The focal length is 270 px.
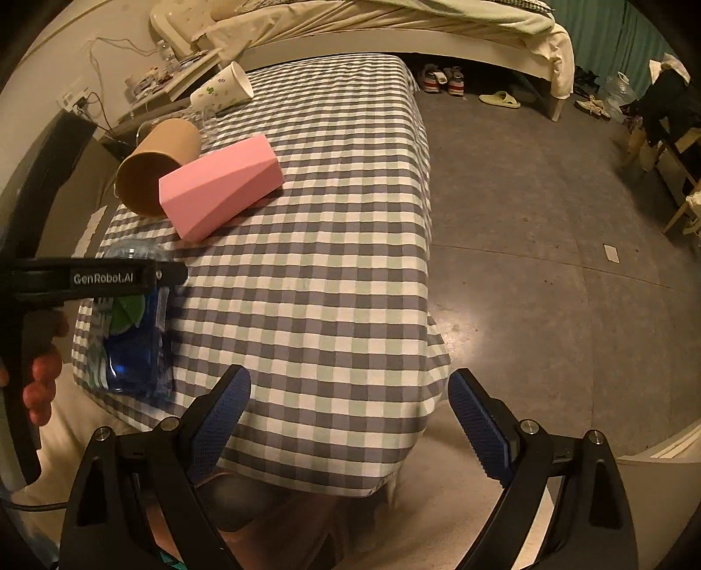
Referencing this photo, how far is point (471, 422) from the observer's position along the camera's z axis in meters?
0.084

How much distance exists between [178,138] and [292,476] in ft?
1.003

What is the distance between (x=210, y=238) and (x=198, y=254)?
0.059 ft

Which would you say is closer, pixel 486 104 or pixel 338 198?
pixel 338 198

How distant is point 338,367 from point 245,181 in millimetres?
150

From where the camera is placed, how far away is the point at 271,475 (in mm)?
137

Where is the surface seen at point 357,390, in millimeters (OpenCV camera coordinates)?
(4, 56, 152)

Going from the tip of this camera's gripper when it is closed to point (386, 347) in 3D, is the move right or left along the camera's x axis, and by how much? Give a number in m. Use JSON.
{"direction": "right", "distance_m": 0.021}

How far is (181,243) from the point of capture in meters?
0.216

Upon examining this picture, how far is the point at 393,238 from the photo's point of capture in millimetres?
186

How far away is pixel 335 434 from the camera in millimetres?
143

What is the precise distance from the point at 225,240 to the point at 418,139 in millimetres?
223

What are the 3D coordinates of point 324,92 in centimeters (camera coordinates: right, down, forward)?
(-3.3, -26.6, 28.3)

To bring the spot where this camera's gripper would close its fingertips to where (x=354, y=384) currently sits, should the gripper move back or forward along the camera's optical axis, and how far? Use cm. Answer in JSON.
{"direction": "forward", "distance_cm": 2.4}

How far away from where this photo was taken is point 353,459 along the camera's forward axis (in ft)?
0.448

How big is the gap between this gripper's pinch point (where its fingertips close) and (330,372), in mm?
33

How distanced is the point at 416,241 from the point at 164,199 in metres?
0.190

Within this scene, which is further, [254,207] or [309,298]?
[254,207]

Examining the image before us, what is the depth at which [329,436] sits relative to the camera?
0.143 metres

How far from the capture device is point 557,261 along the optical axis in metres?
0.683

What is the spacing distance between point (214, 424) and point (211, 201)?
0.163 metres

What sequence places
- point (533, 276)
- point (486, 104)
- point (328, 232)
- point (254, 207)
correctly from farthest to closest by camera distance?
point (486, 104) > point (533, 276) > point (254, 207) > point (328, 232)

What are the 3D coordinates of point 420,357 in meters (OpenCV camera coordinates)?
(0.043, 0.038, 0.156)

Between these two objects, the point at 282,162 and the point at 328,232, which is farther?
the point at 282,162

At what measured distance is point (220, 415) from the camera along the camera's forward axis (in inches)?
3.17

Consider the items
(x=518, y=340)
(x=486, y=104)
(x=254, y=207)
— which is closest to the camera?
(x=254, y=207)

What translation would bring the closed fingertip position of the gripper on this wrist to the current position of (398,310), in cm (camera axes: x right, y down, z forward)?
(2.9, -2.7, 3.8)
